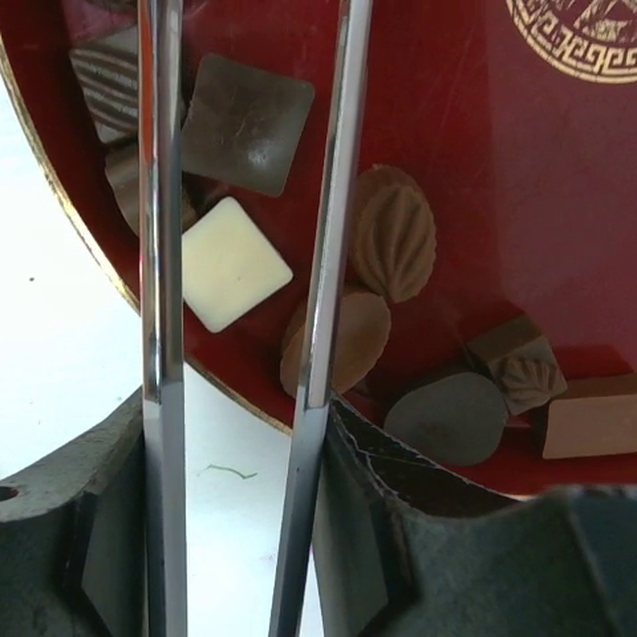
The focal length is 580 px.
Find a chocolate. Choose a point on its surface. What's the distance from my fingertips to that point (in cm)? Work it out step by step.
Where the fingertips would meet: at (235, 385), depth ~ 15.0 cm
Chocolate: at (250, 105), depth ~ 13.2 cm
Forward = object depth - fingertip depth = 13.2 - 15.0 = -1.8 cm
Right of the fingertips ~ 0.4 cm
Down from the fingertips ~ -6.6 cm
Total distance = sqrt(forward**2 + right**2 + down**2) = sqrt((-1.8)**2 + 0.4**2 + (-6.6)**2) = 6.9 cm
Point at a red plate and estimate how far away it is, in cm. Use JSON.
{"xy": [593, 133], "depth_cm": 15.0}
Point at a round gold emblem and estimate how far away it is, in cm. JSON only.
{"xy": [613, 40], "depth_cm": 14.1}
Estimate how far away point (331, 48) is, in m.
0.141
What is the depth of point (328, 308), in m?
0.102
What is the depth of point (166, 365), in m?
0.100
